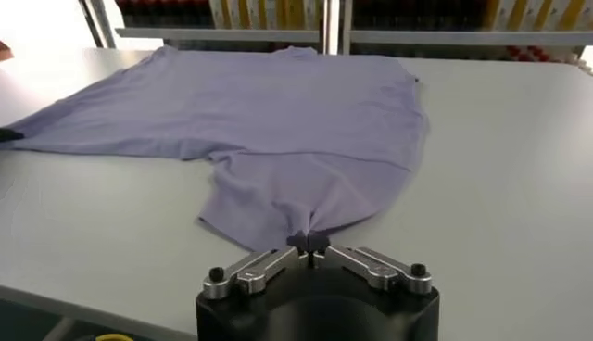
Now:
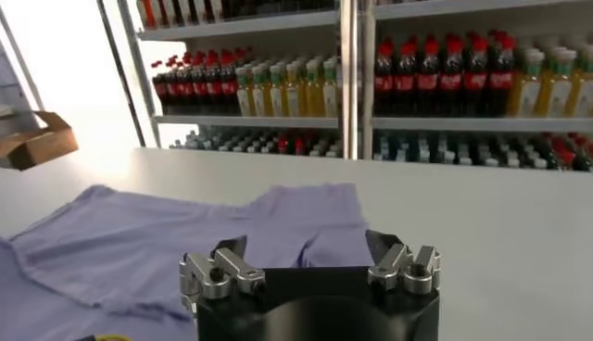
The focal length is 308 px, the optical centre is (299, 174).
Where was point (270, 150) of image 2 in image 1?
hidden
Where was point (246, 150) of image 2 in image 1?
hidden
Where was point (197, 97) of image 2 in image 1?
[164, 7]
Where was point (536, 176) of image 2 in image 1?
[510, 66]
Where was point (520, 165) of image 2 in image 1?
hidden
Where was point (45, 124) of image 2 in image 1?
out of view
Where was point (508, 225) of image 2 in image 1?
[486, 100]
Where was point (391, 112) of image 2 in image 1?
[371, 25]
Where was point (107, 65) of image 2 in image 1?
out of view
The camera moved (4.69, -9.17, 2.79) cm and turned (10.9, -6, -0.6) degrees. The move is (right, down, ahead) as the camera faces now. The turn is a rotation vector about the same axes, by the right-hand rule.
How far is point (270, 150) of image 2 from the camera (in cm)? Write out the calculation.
Match in image 1: hidden, so can't triangulate
Depth by eye: about 133.9 cm
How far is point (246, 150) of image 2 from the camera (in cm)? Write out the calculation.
Match in image 1: hidden, so can't triangulate
Depth by eye: about 141.1 cm
